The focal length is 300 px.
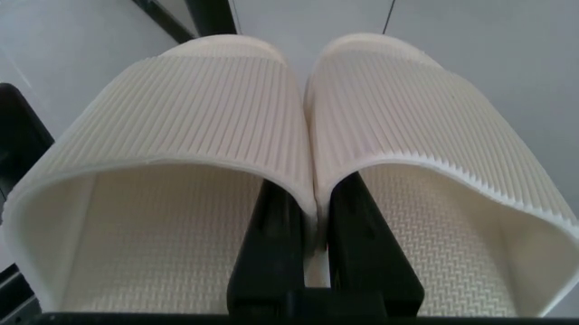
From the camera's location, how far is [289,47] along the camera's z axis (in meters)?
0.498

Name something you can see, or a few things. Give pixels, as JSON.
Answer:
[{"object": "white slippers", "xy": [226, 117]}]
